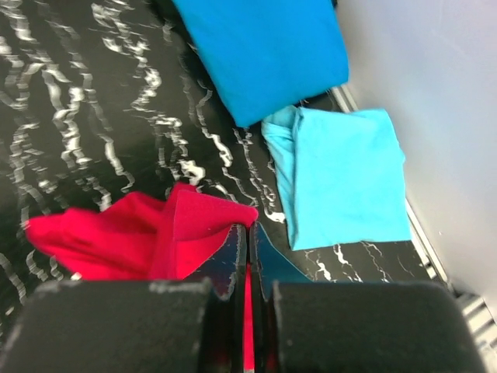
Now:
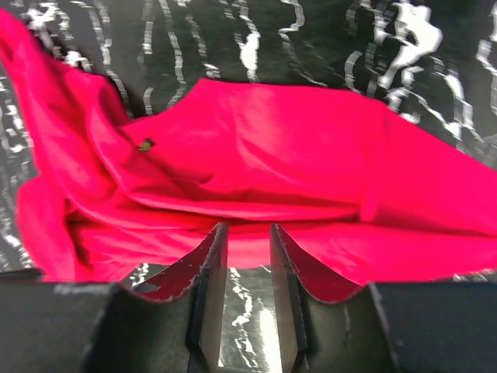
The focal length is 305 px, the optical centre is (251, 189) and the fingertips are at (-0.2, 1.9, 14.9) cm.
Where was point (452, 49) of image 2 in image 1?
[212, 174]
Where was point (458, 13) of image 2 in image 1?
[206, 160]
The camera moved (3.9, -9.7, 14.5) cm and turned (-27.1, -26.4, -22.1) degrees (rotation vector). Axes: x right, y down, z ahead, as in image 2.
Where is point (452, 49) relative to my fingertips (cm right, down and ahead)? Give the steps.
In image 1: (212, 174)
Lens distortion: too large to triangulate
Depth ≈ 21.1 cm
Right of the camera ≈ 14.1 cm
Down from the camera ≈ -9.9 cm
From the fingertips = (right, down, depth) − fingertips = (14.1, -9.9, 21.1) − (-0.2, 1.9, 14.9) = (14.3, -11.8, 6.2) cm
Would closing now pinch that exact spot? no
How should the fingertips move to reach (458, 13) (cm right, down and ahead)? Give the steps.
In image 1: (206, 160)
Lens distortion: small
With the camera's turn undone = (206, 160) rotated by (27.1, 26.4, 22.1) degrees = (407, 1)
Parallax in x = 407 − 458 = -51 px
Pixels from centre = 407 − 251 = 156 px
Depth = (focal length × move right − pixels from centre × move ahead) / parallax = (305 × 3.9 − 156 × 14.5) / (-51) = (1189.5 − 2262) / (-51) = -1072.5 / (-51) = 21.0 cm
Right of the camera ≈ 14.4 cm
Down from the camera ≈ -12.3 cm
From the fingertips = (right, down, depth) − fingertips = (14.4, -12.3, 21.0) − (-0.2, 1.9, 14.9) = (14.6, -14.2, 6.1) cm
Would closing now pinch that exact spot? no
